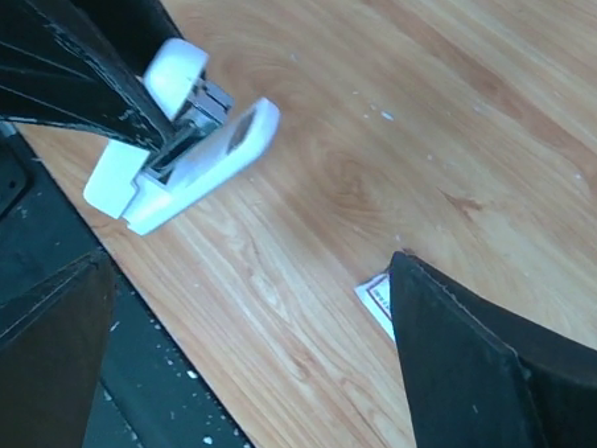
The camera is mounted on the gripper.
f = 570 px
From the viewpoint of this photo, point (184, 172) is 22.7 centimeters away.
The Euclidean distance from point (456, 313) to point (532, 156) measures 27.1 centimeters.
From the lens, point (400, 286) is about 13.7 centimeters away.
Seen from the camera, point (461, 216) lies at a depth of 35.1 centimeters.
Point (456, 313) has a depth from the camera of 10.0 centimeters.
